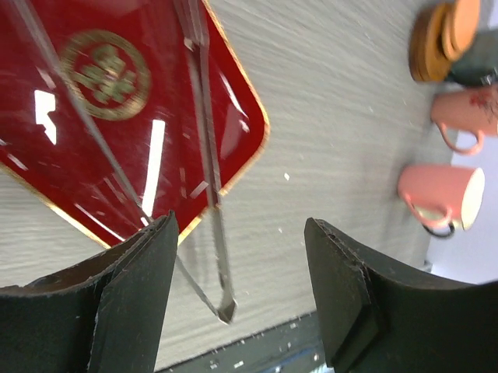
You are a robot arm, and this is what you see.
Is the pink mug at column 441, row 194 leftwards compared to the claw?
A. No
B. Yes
A. No
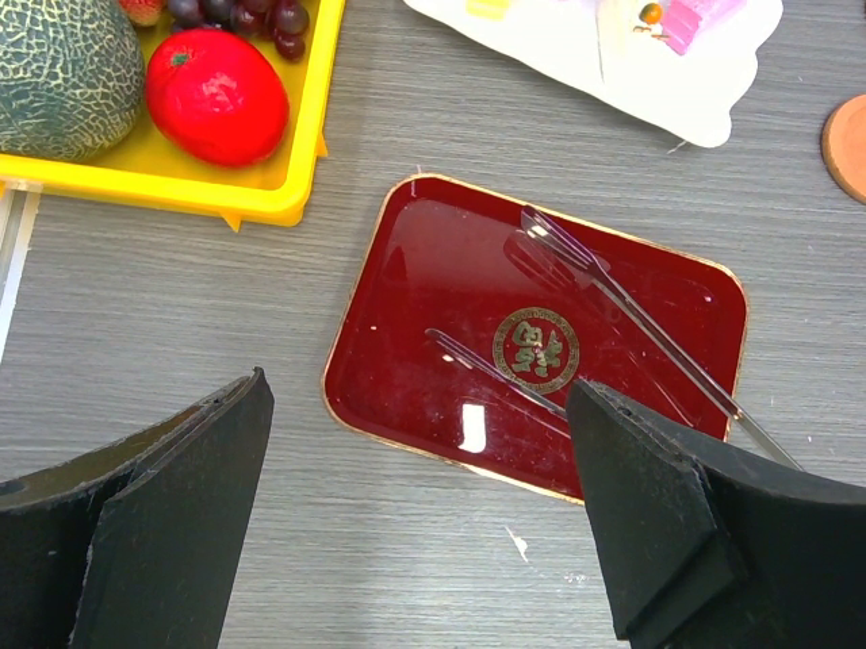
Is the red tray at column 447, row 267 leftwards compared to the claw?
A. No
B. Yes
A. No
